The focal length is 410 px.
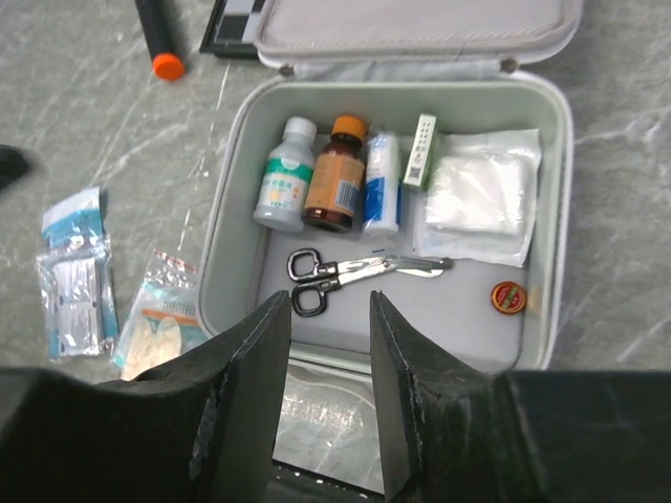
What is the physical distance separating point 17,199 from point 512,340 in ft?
1.968

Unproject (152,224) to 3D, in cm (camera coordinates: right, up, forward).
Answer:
(-21.0, 2.7, 45.0)

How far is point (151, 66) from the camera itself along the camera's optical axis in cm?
50.4

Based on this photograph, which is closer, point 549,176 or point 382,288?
point 549,176

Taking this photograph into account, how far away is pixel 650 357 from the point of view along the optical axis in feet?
0.976

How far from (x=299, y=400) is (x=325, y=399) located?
2.4cm

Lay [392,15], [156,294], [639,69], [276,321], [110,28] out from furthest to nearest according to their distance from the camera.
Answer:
[110,28] → [156,294] → [639,69] → [392,15] → [276,321]

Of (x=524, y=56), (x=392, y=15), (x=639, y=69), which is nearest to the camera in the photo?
(x=524, y=56)

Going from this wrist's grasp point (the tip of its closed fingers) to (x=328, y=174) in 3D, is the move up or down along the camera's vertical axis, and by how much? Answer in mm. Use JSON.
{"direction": "up", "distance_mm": 81}

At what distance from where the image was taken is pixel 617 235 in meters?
0.321

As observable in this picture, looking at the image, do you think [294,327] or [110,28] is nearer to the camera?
[294,327]

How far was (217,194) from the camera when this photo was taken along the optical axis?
0.331m

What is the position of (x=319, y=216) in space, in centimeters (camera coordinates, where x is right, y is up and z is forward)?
(-2.0, 2.7, 34.1)

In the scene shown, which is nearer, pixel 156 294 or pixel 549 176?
pixel 549 176

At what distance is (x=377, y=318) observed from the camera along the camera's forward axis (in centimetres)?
11.5

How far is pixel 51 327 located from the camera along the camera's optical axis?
0.457 metres

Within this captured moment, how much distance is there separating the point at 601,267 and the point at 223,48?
0.430 metres

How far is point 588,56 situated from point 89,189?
54.2cm

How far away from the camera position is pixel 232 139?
13.32 inches

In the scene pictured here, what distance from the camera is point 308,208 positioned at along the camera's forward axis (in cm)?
34.9

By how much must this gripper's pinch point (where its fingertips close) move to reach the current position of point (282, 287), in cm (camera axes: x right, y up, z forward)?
(-5.1, -1.7, 23.1)

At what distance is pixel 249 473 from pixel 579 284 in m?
0.311

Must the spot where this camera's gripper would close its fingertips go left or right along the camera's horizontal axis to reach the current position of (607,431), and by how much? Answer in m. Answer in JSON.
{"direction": "right", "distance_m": 0.025}

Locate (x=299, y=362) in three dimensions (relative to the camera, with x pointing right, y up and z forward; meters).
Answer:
(-0.031, -0.077, 0.283)

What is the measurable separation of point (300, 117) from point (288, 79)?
4.7 cm

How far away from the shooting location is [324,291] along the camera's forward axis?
0.365 metres

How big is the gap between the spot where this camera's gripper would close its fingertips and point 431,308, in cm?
20.7
